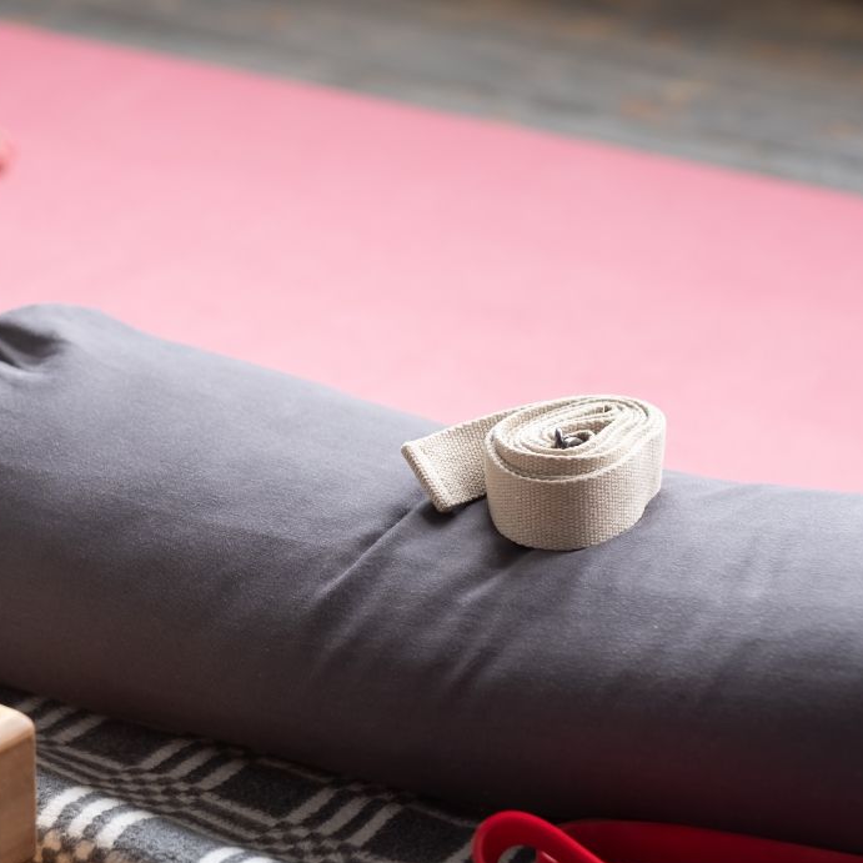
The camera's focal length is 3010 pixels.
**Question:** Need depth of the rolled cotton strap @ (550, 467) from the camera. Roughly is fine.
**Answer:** 4 feet.

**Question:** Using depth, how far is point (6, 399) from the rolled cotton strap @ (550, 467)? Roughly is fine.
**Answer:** 1 foot.

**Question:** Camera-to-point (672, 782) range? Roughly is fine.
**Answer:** 4 feet.

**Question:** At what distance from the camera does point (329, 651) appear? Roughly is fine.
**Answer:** 4 feet.

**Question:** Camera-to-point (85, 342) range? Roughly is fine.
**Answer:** 5 feet.

